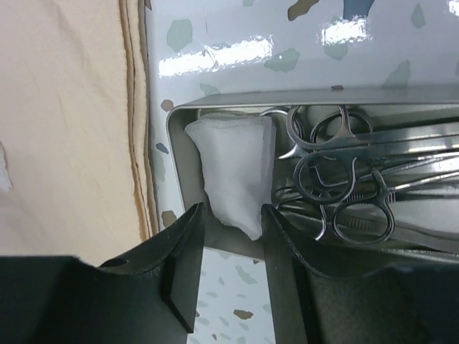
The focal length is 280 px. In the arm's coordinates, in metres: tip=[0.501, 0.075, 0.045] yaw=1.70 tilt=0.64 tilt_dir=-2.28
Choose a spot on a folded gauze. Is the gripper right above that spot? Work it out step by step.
Folded gauze: at (233, 168)
Going straight down, the gripper lands at: (242, 200)
Error right in the image: about -0.006 m
Error up in the image: about 0.018 m
Image right, in the arm's axes = (cos(yaw), sin(yaw)) = (cos(1.70), sin(1.70)) = (-0.129, 0.992)
Image up, in the arm's axes = (-sin(yaw), cos(yaw)) = (-0.992, -0.129)
Move = error right * image right + error up * image up = -0.006 * (-0.129, 0.992) + 0.018 * (-0.992, -0.129) = (-0.017, -0.008) m
Target = tip + move = (0.501, 0.075) + (-0.017, -0.008) = (0.484, 0.067) m
Length of the move = sqrt((-0.017)^2 + (-0.008)^2) = 0.019 m
Lined up (within 0.02 m)? 0.019 < 0.02, so yes
